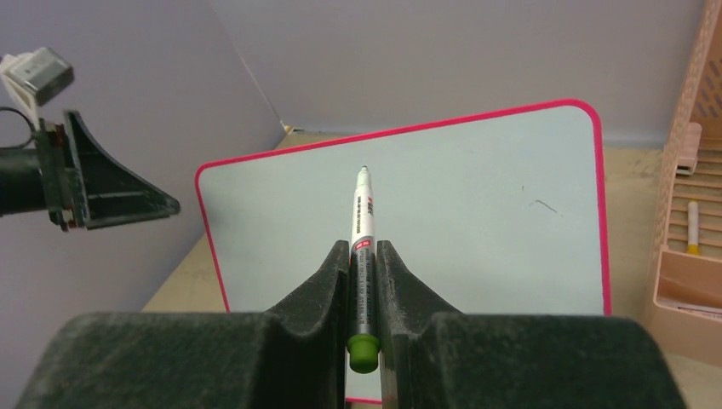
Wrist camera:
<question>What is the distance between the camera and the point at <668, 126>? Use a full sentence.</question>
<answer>Measured from the camera, the point at <668, 126> is 0.537 m away.</answer>
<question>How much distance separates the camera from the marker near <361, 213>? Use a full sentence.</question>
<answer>From where the picture was taken, the marker near <361, 213> is about 0.168 m away.</answer>
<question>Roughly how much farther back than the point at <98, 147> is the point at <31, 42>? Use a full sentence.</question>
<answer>How much farther the point at <31, 42> is than the point at <98, 147> from the camera: 0.224 m.</answer>
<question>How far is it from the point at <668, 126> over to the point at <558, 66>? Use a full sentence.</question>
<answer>From the point at <668, 126> to the point at <558, 66> it is 0.185 m.</answer>
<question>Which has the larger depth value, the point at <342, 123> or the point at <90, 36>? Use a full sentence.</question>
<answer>Ranking the point at <342, 123> and the point at <90, 36> by depth, the farther comes out as the point at <342, 123>.</answer>
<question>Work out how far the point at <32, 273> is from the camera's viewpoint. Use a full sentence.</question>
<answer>The camera sees the point at <32, 273> at a depth of 0.582 m.</answer>
